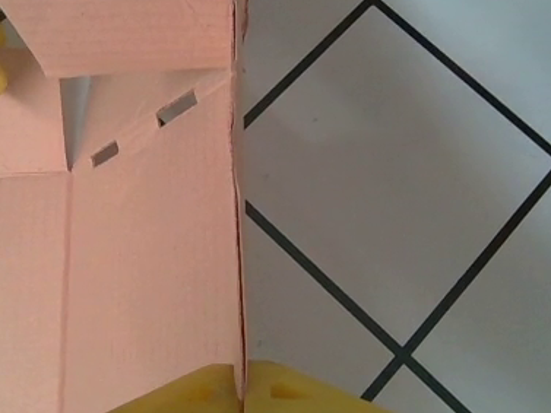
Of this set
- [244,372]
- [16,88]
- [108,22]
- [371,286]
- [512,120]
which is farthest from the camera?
[512,120]

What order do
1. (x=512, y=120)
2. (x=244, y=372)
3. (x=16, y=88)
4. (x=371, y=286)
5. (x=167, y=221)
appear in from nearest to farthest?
(x=244, y=372) < (x=167, y=221) < (x=16, y=88) < (x=371, y=286) < (x=512, y=120)

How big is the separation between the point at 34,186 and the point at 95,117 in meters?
0.035

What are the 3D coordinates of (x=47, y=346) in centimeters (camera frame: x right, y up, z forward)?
(-7.6, -4.7, 18.9)

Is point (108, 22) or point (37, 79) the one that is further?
point (37, 79)

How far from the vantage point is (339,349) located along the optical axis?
208mm

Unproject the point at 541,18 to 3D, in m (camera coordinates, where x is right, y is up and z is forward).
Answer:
(0.111, 0.079, 0.246)

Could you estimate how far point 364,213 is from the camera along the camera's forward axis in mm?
220

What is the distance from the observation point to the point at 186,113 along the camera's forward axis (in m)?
0.139

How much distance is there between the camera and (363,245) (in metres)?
0.217

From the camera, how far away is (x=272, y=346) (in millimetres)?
206

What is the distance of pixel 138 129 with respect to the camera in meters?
0.161

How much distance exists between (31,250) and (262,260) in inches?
3.21

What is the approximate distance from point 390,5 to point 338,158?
0.071 m

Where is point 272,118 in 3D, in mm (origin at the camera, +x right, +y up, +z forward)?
(-1, 34, 222)

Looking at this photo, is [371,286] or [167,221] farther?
[371,286]

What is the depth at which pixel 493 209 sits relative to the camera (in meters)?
0.226

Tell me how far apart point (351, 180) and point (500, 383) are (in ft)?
0.292

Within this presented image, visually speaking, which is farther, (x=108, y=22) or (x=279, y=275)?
(x=279, y=275)

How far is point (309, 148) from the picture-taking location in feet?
0.728

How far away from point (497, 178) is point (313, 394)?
0.569ft

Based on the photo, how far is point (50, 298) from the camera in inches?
7.56

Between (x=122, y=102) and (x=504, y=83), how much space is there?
0.506ft
